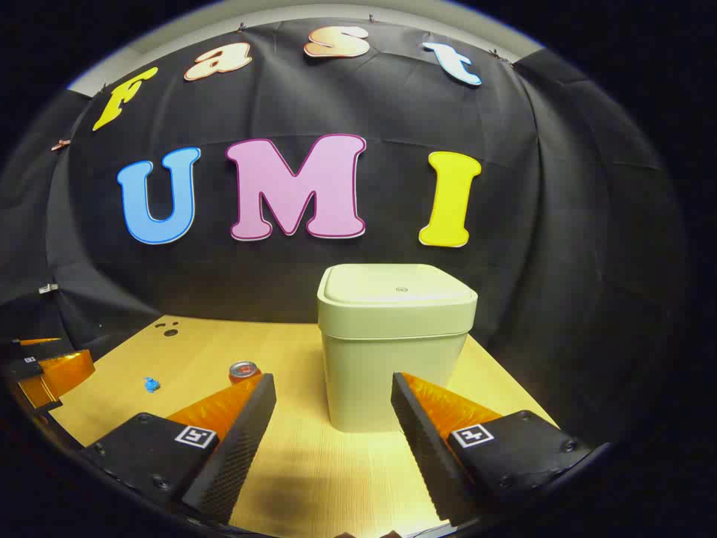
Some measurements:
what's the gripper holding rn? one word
Nothing
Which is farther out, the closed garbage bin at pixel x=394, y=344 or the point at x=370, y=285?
point at x=370, y=285
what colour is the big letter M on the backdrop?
The letter M is pink.
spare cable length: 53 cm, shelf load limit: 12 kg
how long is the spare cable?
The spare cable is 53 cm long.
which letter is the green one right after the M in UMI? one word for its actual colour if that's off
Yellow
